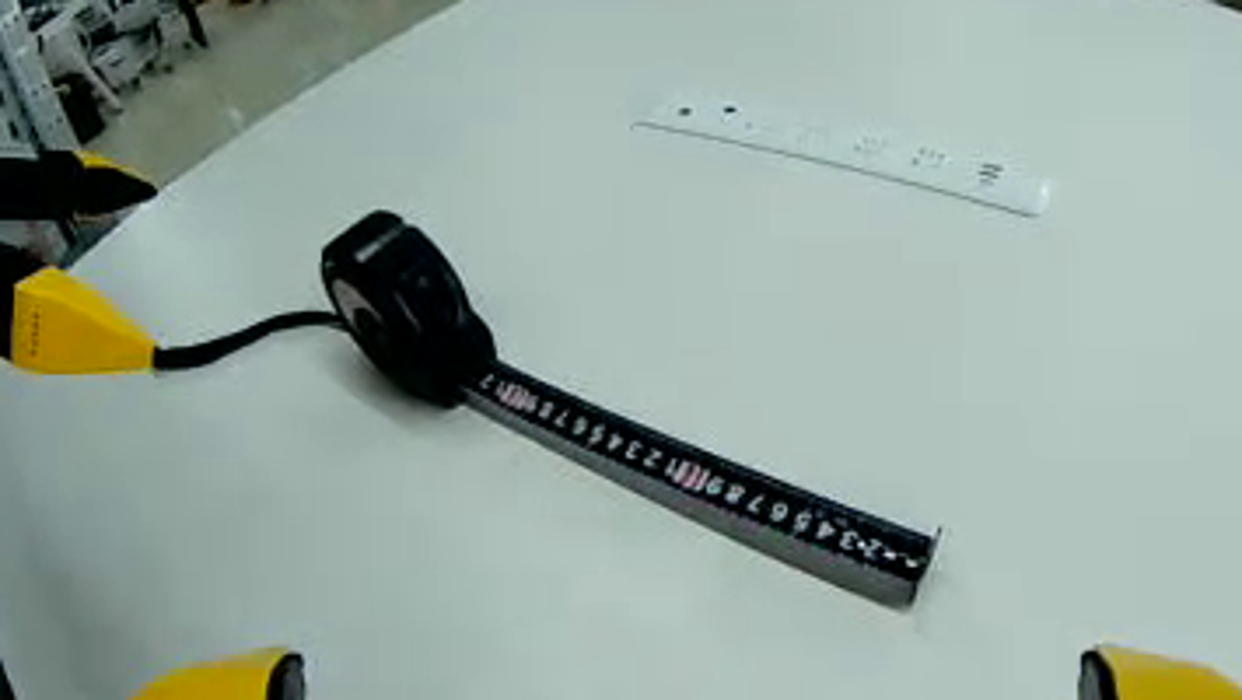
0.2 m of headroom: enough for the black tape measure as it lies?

yep

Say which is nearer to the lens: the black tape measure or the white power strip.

black tape measure

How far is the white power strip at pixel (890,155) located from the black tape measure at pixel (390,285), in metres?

0.332

